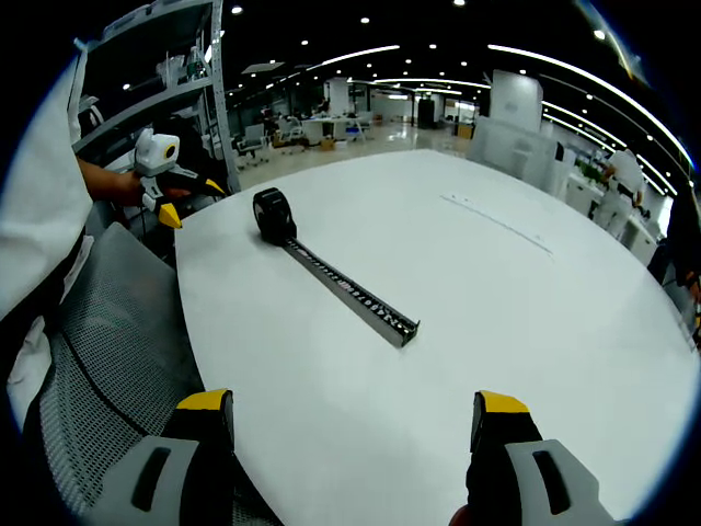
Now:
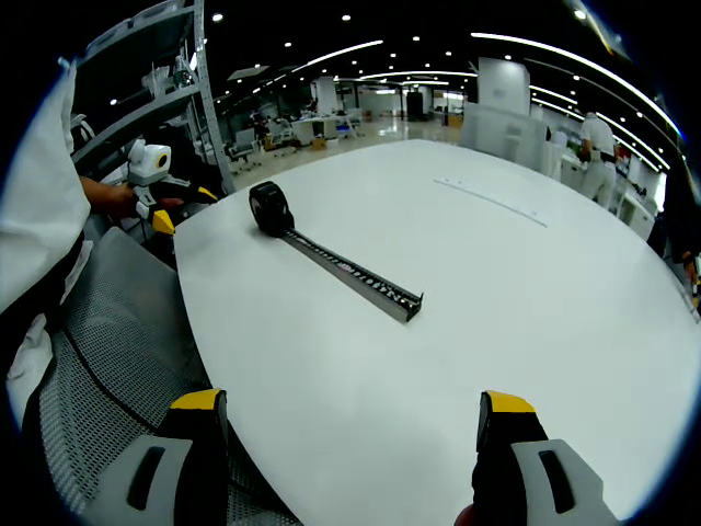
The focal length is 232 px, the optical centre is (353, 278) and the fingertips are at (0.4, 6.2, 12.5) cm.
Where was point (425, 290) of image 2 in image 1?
[421, 318]
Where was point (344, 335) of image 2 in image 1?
[339, 356]
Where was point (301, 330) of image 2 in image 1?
[297, 347]
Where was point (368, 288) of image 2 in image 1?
[366, 310]
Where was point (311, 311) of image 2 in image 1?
[308, 328]
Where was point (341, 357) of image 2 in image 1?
[335, 378]
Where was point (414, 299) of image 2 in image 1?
[411, 325]
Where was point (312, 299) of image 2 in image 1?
[310, 315]
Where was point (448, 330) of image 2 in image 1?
[442, 357]
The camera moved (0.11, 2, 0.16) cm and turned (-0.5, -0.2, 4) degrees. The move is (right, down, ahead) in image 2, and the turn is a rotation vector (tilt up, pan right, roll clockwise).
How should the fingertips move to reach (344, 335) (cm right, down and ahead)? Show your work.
Match in image 1: (339, 356)
Lens distortion: too large to triangulate
Depth ≈ 21.1 cm
Right of the camera ≈ -0.9 cm
Down from the camera ≈ 5.4 cm
Offset = (right, down, depth) − fingertips = (-0.9, 5.4, 21.1) − (0.4, 6.2, 12.5) = (-1.3, -0.8, 8.6) cm
If I closed now, would that point be between the fingertips? no
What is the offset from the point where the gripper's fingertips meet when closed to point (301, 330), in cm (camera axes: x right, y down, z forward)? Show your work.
Match in image 1: (297, 347)
Lens distortion: too large to triangulate
Depth ≈ 22.3 cm
Right of the camera ≈ -5.2 cm
Down from the camera ≈ 5.2 cm
Offset = (right, down, depth) − fingertips = (-5.2, 5.2, 22.3) − (0.4, 6.2, 12.5) = (-5.6, -1.0, 9.8) cm
If I closed now, would that point be between the fingertips? no
